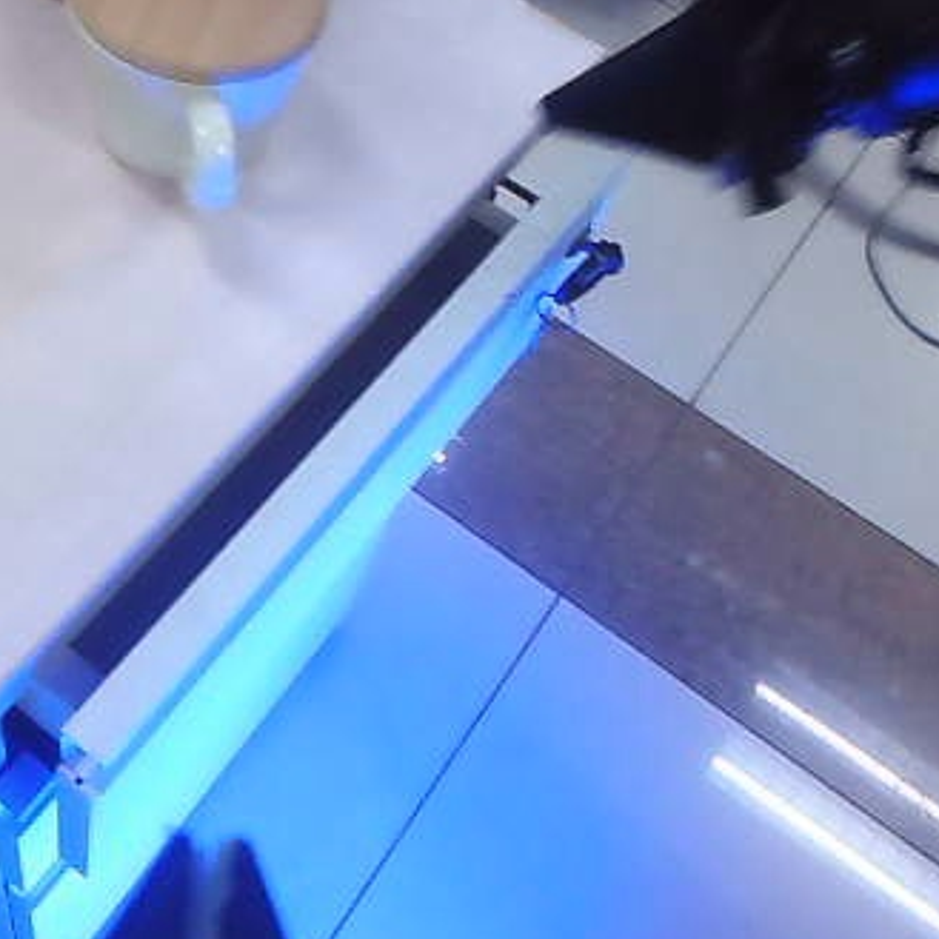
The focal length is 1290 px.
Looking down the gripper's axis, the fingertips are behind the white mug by 0.40 meters.
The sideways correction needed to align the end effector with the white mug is 0.05 meters left.
